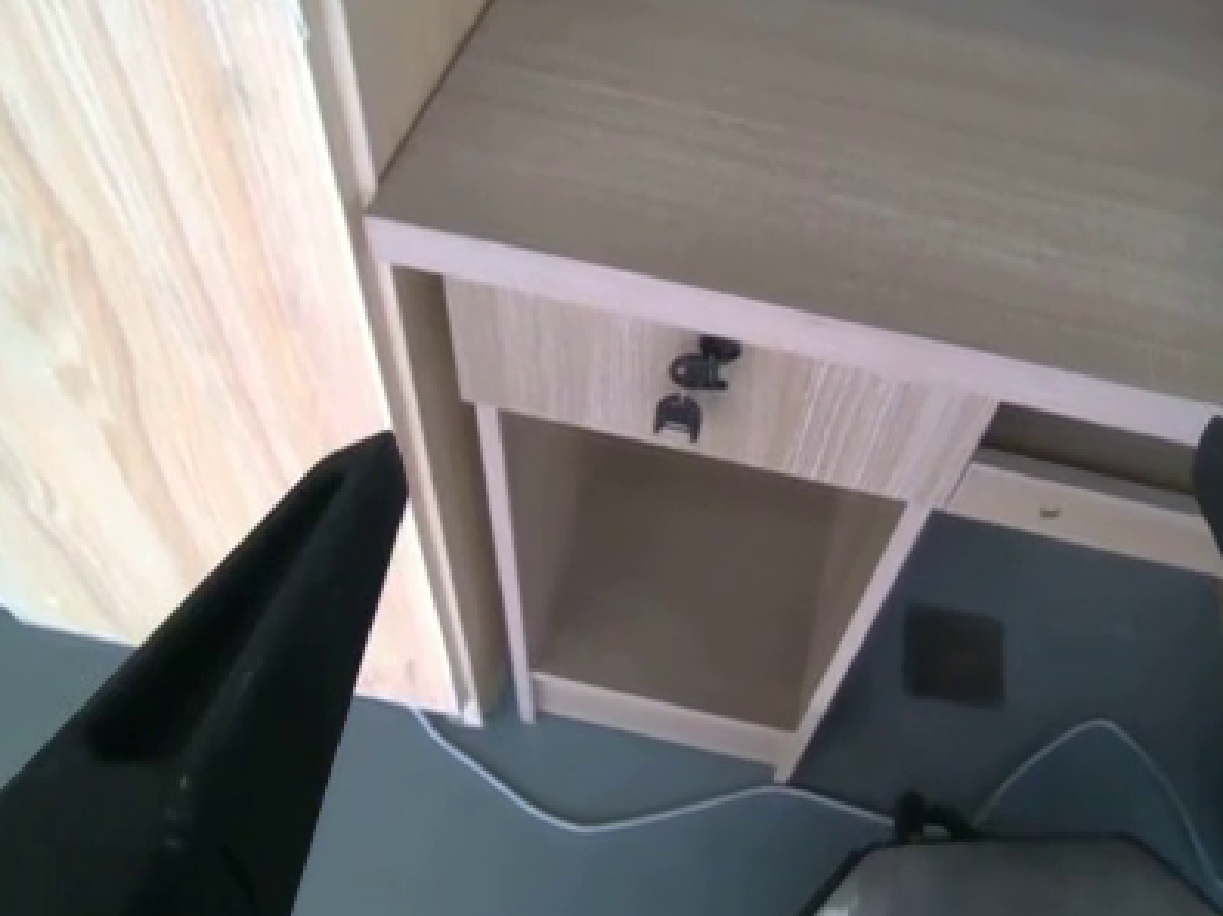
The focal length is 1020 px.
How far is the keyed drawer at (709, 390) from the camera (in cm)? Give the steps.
Physical span ≈ 29.1 cm
Edge pixels: (454, 333), (971, 450)
Span in the image = √((971 − 454)² + (450 − 333)²) = 530 px
Depth = focal length × physical span / span in the image = 1020 × 29.1 / 530 = 56.0 cm
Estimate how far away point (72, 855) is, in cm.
7.3
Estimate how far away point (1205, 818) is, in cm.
110.9
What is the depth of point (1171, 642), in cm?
124.1
